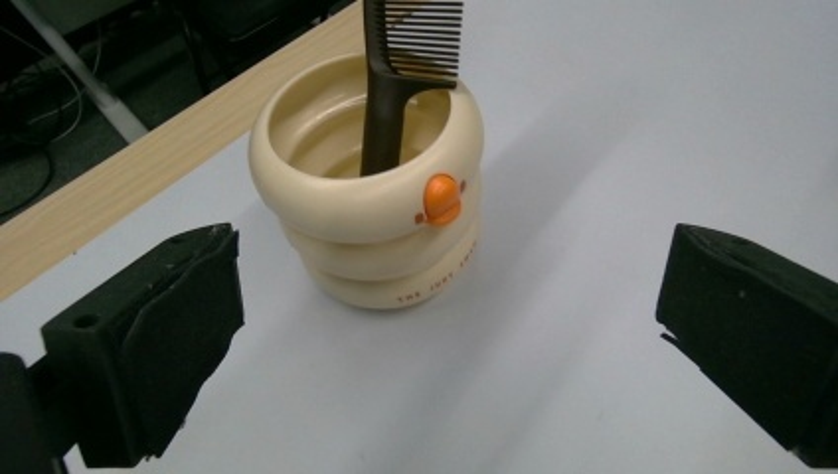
From end to end, how long is the small orange beak-like bump at column 441, row 198 (cm)?

Around 2.1 centimeters long.

